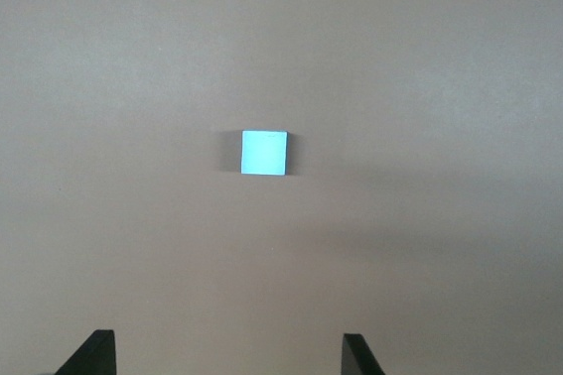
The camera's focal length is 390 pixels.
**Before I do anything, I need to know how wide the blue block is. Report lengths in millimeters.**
Somewhere near 59 millimetres.

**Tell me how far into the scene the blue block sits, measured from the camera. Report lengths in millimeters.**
Maybe 527 millimetres.

